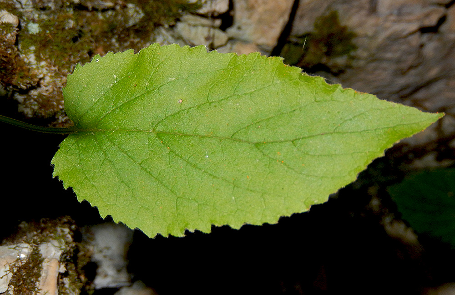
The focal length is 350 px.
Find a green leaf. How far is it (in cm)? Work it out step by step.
Position in the image: (215, 137)
Opposite edges: (63, 142), (439, 115)
Apparent size = √((439 − 63)² + (142 − 115)²) = 377 px
Actual size ≈ 8.0 cm
Distance from the camera = focal length × actual size / apparent size = 350 × 8.0 / 377 = 7.4 cm
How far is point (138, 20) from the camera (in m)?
0.109
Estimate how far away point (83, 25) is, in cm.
10.3
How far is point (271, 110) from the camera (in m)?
0.072
